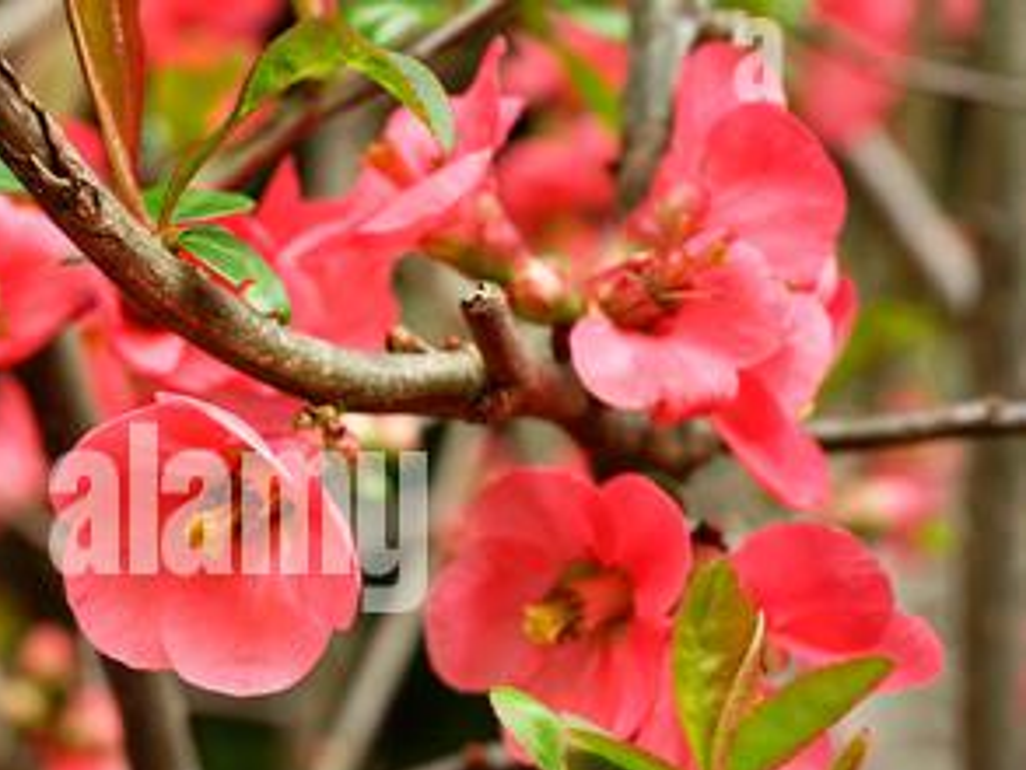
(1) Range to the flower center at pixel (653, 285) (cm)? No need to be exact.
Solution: Around 38 centimeters
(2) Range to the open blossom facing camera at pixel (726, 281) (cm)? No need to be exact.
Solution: Around 38 centimeters
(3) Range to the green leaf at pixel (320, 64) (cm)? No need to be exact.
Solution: Around 35 centimeters
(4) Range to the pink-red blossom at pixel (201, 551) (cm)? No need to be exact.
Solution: Around 36 centimeters
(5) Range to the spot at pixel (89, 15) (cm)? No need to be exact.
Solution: Around 34 centimeters
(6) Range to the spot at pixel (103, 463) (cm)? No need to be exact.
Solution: Around 35 centimeters
